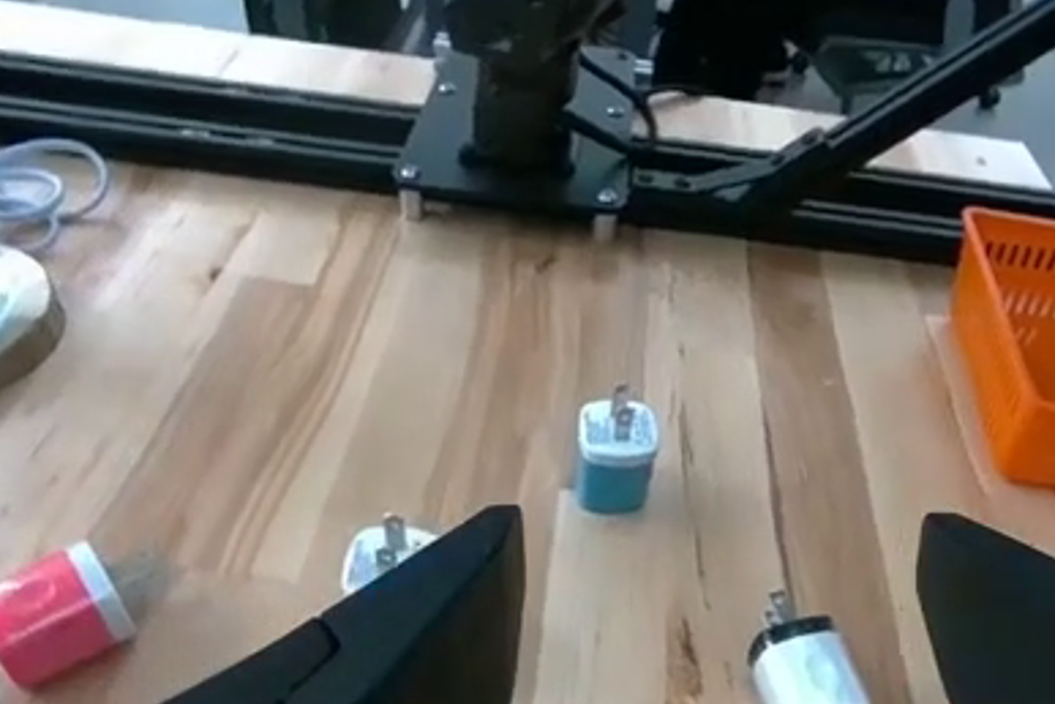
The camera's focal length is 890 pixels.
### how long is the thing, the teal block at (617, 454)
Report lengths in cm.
about 5.1 centimeters

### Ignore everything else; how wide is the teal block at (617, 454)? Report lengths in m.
about 0.030 meters

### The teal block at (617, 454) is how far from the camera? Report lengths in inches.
about 13.2 inches

